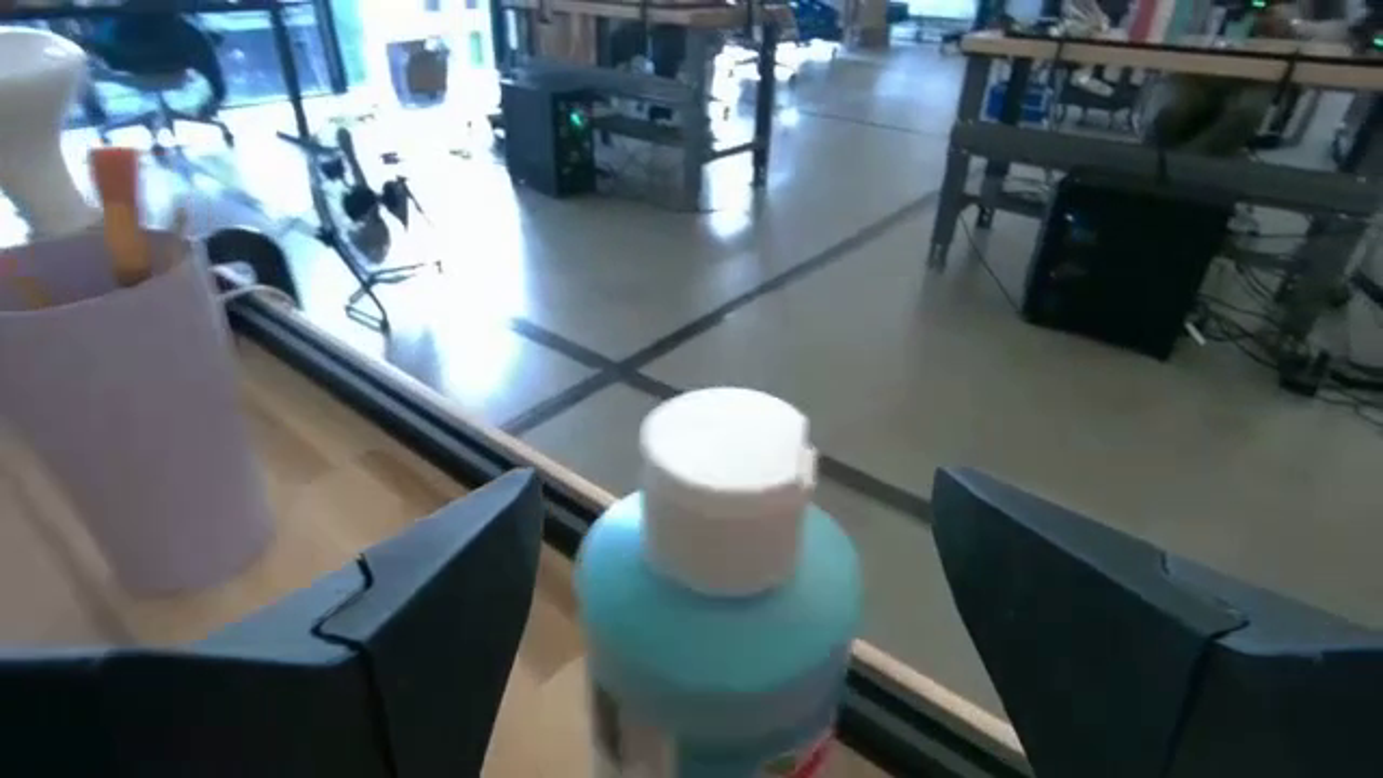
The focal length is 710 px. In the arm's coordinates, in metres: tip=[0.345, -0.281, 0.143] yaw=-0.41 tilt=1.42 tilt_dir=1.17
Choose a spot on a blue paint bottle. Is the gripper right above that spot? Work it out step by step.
Blue paint bottle: at (718, 595)
Going straight down, the gripper lands at: (755, 500)
Error right in the image ≈ -0.006 m
Error up in the image ≈ -0.008 m
Image right, in the arm's axes = (cos(yaw), sin(yaw)) = (cos(-0.41), sin(-0.41)) = (0.917, -0.399)
Image up, in the arm's axes = (-sin(yaw), cos(yaw)) = (0.399, 0.917)
Move = error right × image right + error up × image up = -0.006 × (0.917, -0.399) + (-0.008) × (0.399, 0.917) = (-0.009, -0.005) m
New position = tip + move = (0.345, -0.281) + (-0.009, -0.005) = (0.336, -0.286) m
Distance to move = √((-0.009)² + (-0.005)²) = 0.010 m
Lined up (within 0.02 m)? 0.010 < 0.02, so yes
